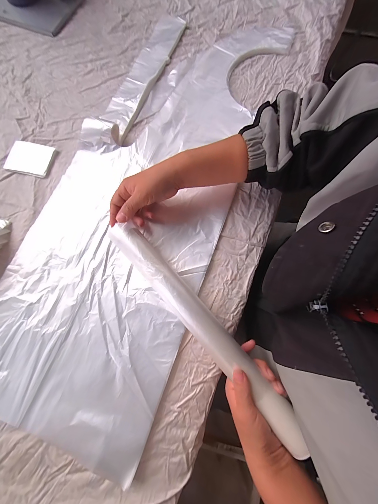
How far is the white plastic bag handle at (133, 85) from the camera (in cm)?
41.7
